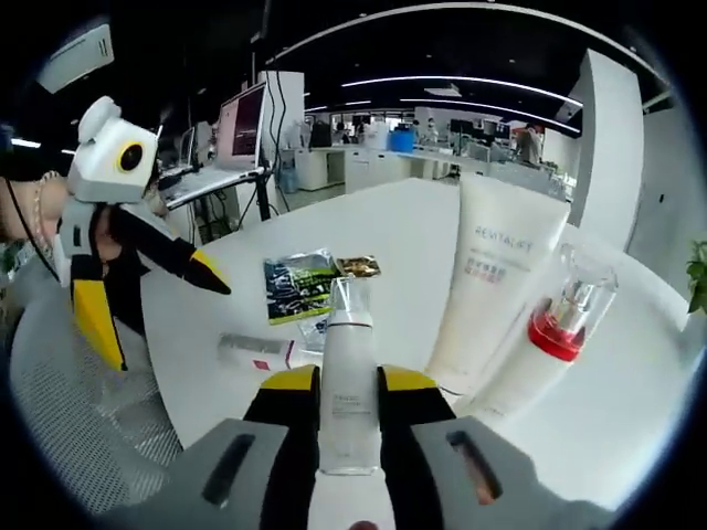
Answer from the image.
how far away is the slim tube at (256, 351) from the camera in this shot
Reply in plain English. That's 19.9 cm.
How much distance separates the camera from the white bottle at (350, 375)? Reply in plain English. That's 9.9 cm.
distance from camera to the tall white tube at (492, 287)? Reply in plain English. Approximately 10.8 cm.
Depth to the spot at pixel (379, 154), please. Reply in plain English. Around 251.0 cm.
